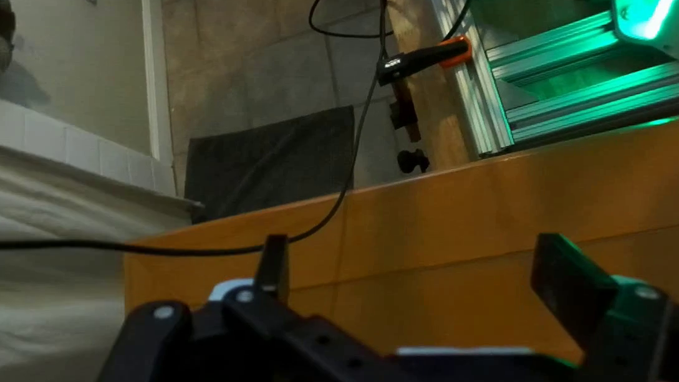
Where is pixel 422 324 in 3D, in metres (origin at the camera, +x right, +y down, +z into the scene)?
(0.071, 0.115, 0.394)

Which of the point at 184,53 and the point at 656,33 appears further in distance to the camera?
the point at 184,53

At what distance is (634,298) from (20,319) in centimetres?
97.3

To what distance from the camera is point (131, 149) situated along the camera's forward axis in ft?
4.278

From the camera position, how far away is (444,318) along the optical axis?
1.278 feet

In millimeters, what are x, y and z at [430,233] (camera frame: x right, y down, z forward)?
(80, 38, 404)

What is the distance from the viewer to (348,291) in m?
0.419

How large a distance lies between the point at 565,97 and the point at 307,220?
0.289 meters

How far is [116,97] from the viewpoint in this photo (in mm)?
1330

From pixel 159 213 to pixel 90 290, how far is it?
1.033 ft

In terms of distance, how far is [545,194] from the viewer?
1.254ft

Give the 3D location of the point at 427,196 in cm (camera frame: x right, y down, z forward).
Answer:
(7.8, 0.5, 41.0)

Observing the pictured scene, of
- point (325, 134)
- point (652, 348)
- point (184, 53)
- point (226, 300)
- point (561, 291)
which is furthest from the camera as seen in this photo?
point (184, 53)

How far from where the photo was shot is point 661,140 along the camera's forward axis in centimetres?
36.4

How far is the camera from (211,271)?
46.2 centimetres

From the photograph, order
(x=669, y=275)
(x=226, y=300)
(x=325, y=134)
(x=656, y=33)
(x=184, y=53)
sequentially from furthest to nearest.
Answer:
(x=184, y=53)
(x=325, y=134)
(x=656, y=33)
(x=669, y=275)
(x=226, y=300)

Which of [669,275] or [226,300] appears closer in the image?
[226,300]

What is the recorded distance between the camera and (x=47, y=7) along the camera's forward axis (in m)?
1.172

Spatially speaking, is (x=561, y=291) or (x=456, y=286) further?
(x=456, y=286)

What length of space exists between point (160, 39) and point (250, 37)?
35.1 cm

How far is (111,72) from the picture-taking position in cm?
133.6

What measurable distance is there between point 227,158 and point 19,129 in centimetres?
55.0

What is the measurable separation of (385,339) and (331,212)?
123 mm
